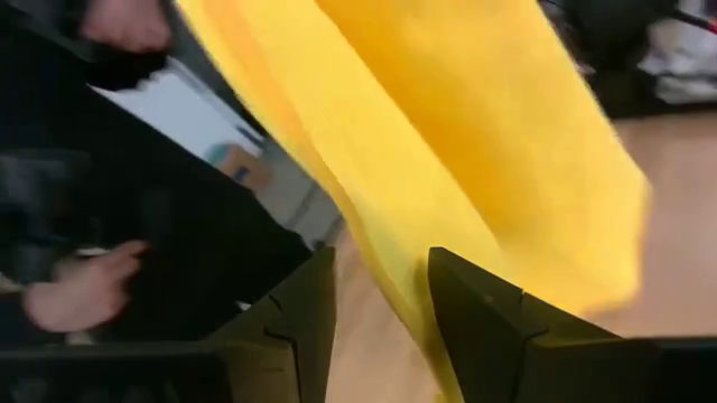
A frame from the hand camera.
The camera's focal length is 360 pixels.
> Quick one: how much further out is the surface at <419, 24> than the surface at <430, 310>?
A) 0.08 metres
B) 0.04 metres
B
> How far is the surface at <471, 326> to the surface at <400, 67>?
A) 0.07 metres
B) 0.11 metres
B
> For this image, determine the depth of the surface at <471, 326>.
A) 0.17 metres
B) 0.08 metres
B
